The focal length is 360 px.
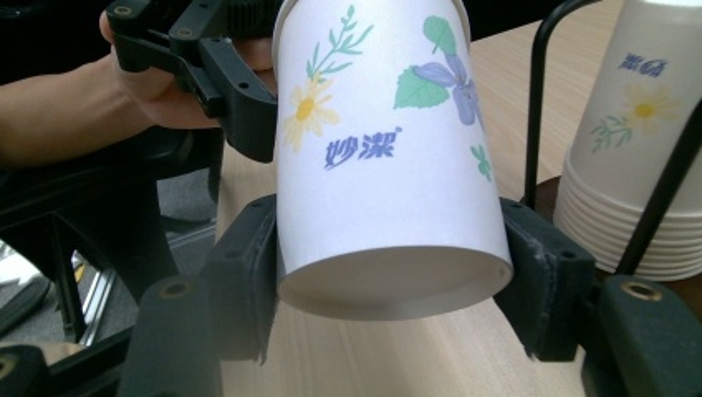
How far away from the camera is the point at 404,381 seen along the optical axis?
17.8 cm

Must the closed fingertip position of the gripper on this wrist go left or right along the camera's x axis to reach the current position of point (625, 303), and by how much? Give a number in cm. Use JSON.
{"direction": "right", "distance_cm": 3.8}

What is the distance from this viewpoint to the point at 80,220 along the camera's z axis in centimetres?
36.9

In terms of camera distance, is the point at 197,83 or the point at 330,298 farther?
the point at 197,83

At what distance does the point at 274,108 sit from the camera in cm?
9.8

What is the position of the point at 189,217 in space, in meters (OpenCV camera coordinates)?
(-0.659, 0.081, 1.471)

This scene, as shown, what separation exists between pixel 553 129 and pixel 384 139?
290mm

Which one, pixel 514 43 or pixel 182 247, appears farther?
pixel 182 247

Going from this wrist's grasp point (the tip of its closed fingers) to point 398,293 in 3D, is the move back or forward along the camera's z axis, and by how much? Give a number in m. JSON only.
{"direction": "back", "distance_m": 0.023}

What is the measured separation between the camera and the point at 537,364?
0.170 m

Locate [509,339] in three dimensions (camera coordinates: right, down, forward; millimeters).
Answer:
(80, 72, 181)

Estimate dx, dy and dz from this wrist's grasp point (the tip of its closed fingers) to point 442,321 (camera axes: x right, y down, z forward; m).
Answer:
(0.042, 0.061, 0.085)

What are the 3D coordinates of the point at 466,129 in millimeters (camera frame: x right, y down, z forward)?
(24, -14, 75)

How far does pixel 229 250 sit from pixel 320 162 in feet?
0.082

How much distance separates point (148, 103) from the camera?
8.65 inches

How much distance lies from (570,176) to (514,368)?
9.9 cm

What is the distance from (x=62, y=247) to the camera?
43.36 inches

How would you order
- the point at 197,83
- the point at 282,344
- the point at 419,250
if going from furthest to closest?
the point at 282,344, the point at 197,83, the point at 419,250

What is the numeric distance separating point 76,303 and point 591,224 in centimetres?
140.3

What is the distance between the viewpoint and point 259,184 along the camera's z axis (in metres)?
0.341

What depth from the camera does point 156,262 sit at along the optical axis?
0.437 metres

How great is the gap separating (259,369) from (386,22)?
19.2 cm

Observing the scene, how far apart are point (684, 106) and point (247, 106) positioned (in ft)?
0.489

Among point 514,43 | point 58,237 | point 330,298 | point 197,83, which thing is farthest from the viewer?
point 58,237

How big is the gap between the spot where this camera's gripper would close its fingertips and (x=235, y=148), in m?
0.050

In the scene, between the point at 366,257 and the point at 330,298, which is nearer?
the point at 366,257

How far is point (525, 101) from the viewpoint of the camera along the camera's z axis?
342 mm
